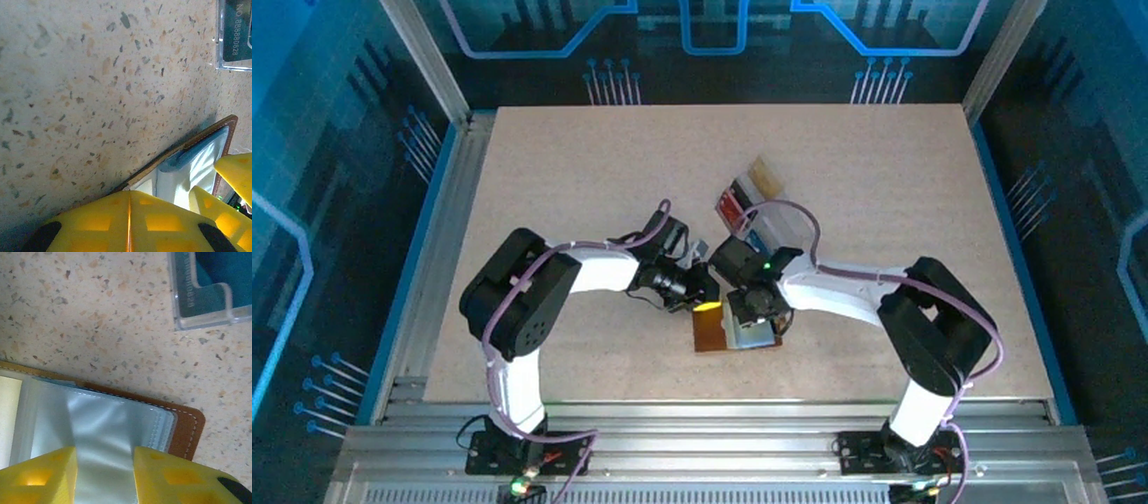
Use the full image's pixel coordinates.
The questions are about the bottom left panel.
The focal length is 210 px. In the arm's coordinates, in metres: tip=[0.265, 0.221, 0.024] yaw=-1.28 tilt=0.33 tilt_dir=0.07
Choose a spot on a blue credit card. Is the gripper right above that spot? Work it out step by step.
Blue credit card: at (238, 273)
Spot straight below the gripper: (104, 451)
Offset right in the image ≈ 0.046 m
Offset up in the image ≈ 0.074 m
Image right, in the arm's axes = (cos(yaw), sin(yaw)) = (cos(-1.28), sin(-1.28)) = (0.287, -0.958)
Image up, in the arm's axes = (-sin(yaw), cos(yaw)) = (0.958, 0.287)
Move = offset right × image right + offset up × image up = 0.046 × (0.287, -0.958) + 0.074 × (0.958, 0.287) = (0.084, -0.023) m
Target = tip + move = (0.265, 0.221) + (0.084, -0.023) = (0.349, 0.198) m
Distance to move = √(0.084² + (-0.023)²) = 0.087 m
Lined up (within 0.02 m)? 0.087 ≥ 0.02, so no
